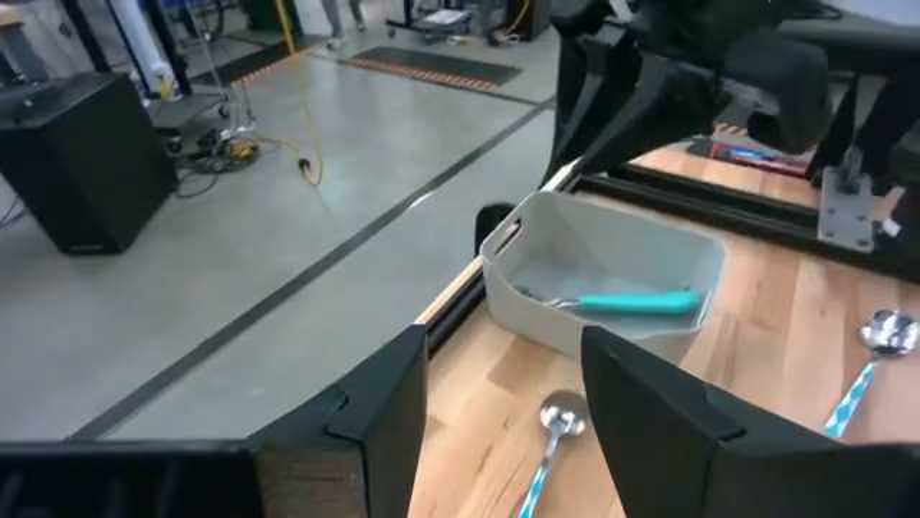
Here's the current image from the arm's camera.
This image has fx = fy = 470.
is the teal handle seen at column 676, row 302 within 190 mm of the gripper fingertips, measured straight-line? Return JSON. -> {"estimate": false}
Looking at this image, is the gripper to the left of the spoon seen at column 564, row 409? Return JSON. -> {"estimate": true}
If you start at the spoon seen at column 564, row 409 and move toward the teal handle seen at column 676, row 302 in the picture, do you go down or up? Return JSON. -> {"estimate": "up"}
